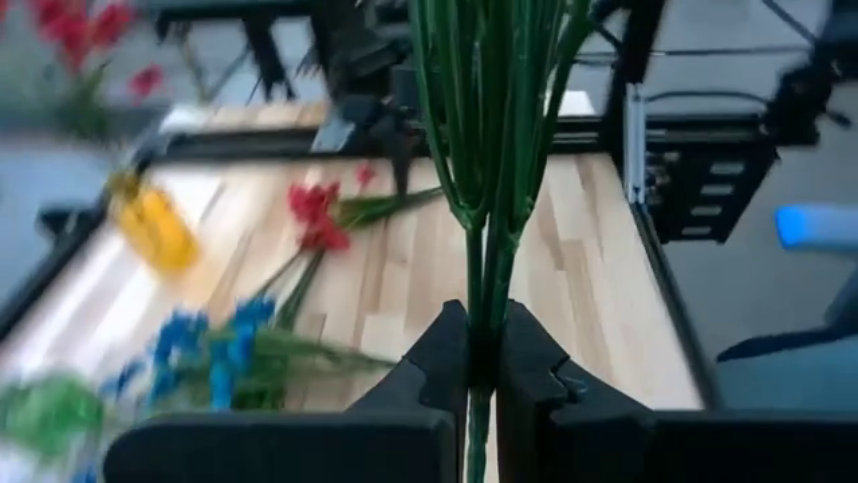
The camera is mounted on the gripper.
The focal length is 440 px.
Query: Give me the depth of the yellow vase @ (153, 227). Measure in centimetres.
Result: 50.1
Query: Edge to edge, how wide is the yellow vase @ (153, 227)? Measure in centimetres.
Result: 6.3
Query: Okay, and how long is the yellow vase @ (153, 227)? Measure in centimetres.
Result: 13.2
